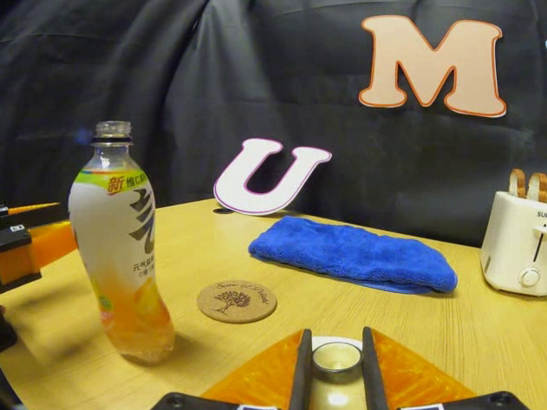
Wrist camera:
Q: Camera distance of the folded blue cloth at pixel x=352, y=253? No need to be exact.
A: In camera coordinates, the folded blue cloth at pixel x=352, y=253 has a depth of 43 centimetres.
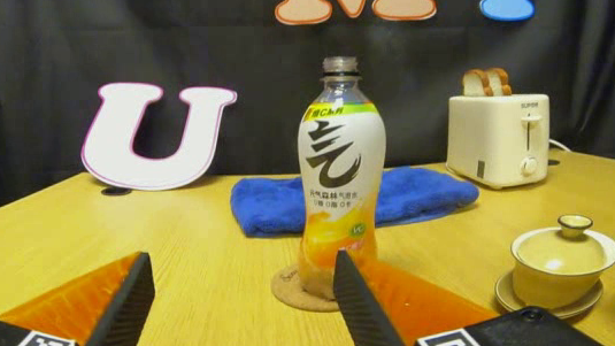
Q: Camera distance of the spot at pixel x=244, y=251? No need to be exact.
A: In camera coordinates, the spot at pixel x=244, y=251 has a depth of 38 centimetres.
